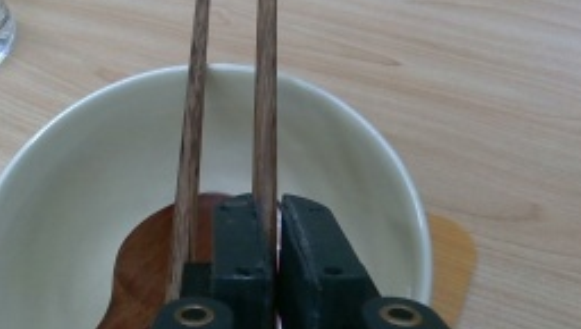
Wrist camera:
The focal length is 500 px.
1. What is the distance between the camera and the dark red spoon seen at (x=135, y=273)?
Approximately 14.0 centimetres.
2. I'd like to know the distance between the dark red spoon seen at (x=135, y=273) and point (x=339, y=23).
About 18.3 centimetres, straight-line.
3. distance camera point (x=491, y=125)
Somewhere near 23.5 centimetres.
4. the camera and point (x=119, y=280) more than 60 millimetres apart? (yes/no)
yes
